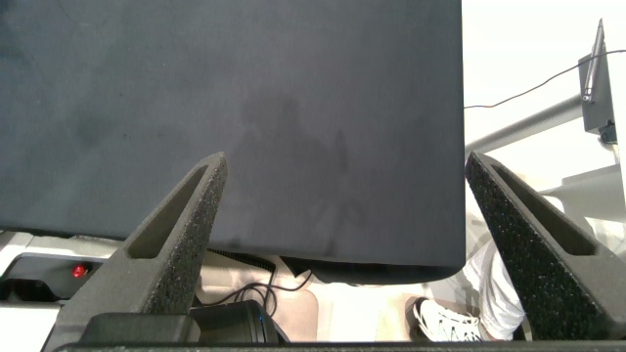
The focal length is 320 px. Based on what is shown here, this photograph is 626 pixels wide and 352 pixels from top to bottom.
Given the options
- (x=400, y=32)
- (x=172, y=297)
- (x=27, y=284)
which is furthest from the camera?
(x=27, y=284)

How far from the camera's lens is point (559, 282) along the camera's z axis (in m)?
0.075

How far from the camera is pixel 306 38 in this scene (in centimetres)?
39.6

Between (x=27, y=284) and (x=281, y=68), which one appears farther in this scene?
(x=27, y=284)

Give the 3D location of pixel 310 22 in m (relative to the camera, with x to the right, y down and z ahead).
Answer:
(-0.009, -0.195, 0.401)

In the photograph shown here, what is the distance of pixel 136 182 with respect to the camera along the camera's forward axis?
12.52 inches

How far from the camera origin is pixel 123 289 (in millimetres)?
68

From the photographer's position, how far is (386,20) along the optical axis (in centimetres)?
42.9

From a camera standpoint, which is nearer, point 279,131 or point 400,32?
point 279,131

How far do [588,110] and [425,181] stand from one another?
0.484 meters

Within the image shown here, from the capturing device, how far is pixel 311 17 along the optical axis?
40.3cm

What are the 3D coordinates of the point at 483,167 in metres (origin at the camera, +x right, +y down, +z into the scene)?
(0.058, -0.003, 0.111)

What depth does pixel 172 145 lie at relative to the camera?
334mm

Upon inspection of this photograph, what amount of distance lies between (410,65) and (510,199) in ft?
1.207

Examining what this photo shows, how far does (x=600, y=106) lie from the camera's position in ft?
1.962

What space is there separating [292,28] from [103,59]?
21.4 centimetres

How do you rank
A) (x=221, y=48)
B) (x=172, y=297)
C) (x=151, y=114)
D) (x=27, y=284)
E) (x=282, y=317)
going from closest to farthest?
(x=172, y=297), (x=151, y=114), (x=221, y=48), (x=27, y=284), (x=282, y=317)

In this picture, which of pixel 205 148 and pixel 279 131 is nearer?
pixel 205 148

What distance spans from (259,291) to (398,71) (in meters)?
0.809

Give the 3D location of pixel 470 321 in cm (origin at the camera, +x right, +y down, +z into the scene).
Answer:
(49.6, 46.8, 101.8)

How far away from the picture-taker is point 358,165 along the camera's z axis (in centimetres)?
37.8

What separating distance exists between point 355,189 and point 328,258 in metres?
0.085

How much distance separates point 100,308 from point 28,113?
1.154 ft
